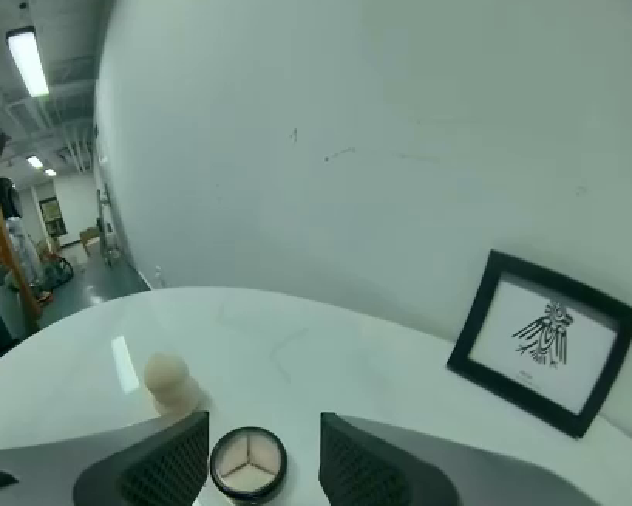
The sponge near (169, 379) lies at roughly twelve centimetres from the camera.
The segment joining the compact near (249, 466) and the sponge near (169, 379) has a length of eight centimetres.
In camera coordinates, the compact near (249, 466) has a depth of ten centimetres.
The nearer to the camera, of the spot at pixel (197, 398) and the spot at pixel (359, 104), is the spot at pixel (197, 398).
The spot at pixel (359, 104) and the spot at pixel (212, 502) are thirty-eight centimetres apart.
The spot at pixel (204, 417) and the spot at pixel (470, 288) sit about twenty-five centimetres from each other.
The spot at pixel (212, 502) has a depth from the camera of eight centimetres.
